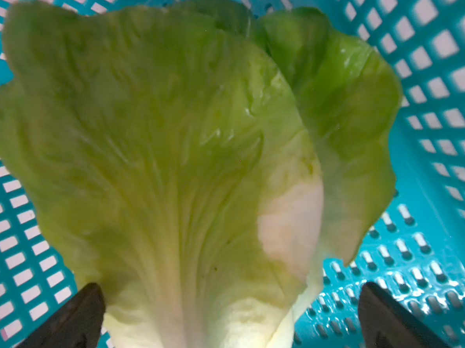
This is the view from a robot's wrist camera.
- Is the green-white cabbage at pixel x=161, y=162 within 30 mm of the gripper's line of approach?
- No
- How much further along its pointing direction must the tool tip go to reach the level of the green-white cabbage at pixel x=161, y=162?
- Roughly 7 mm
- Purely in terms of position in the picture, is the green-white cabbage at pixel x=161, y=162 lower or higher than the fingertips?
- Higher
